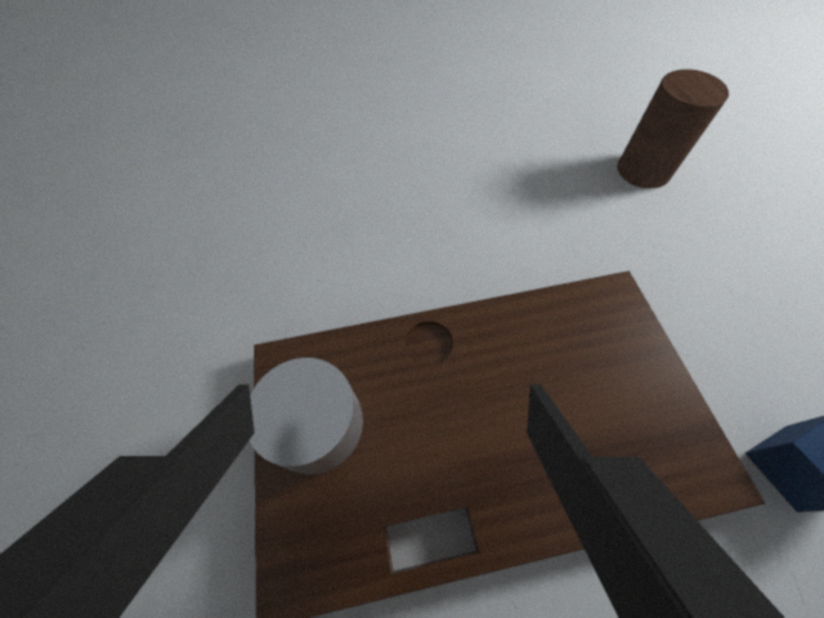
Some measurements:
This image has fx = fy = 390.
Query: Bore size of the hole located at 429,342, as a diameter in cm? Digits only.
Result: 2.6
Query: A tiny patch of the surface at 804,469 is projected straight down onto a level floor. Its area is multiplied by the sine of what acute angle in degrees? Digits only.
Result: 0
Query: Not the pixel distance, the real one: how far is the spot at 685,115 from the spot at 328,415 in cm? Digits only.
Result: 26.0
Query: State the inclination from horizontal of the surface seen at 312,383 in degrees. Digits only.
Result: 0
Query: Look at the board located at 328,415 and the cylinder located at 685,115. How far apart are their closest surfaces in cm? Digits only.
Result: 8.7
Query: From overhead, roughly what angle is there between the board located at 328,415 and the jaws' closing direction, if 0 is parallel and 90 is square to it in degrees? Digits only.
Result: 12
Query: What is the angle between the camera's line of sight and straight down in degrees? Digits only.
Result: 29
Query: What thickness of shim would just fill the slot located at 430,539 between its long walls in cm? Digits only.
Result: 1.8
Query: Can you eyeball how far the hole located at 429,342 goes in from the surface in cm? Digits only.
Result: 0.4
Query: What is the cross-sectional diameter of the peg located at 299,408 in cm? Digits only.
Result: 4.6
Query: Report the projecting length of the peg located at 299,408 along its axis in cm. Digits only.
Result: 2.9
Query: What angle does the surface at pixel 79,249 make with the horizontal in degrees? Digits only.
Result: 0
